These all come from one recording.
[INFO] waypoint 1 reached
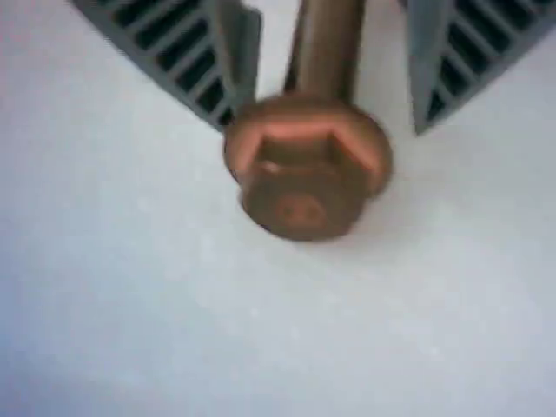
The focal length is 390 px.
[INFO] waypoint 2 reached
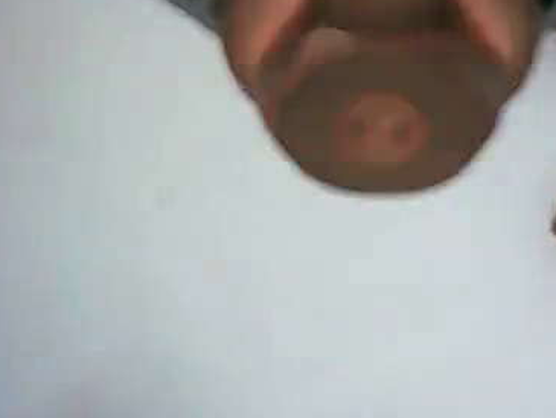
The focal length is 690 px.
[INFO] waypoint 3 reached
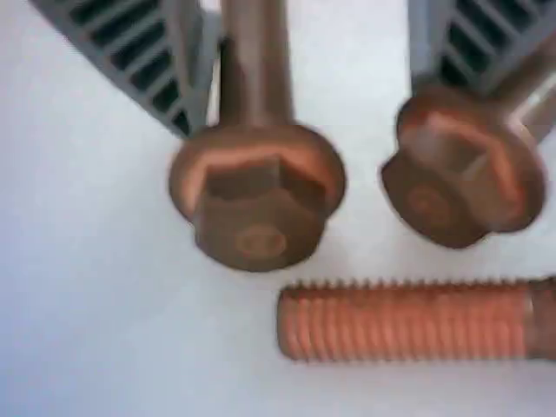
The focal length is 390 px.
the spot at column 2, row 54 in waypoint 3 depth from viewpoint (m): 0.12
